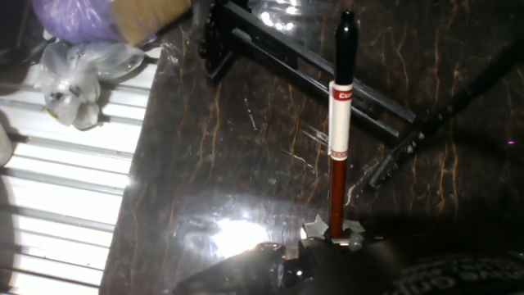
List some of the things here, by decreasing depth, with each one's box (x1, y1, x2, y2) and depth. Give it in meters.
- black metal frame: [0, 0, 56, 68], 0.480 m
- purple plastic bag: [33, 0, 122, 44], 0.436 m
- clear plastic bag: [40, 43, 145, 129], 0.432 m
- black metal frame: [200, 0, 524, 189], 0.420 m

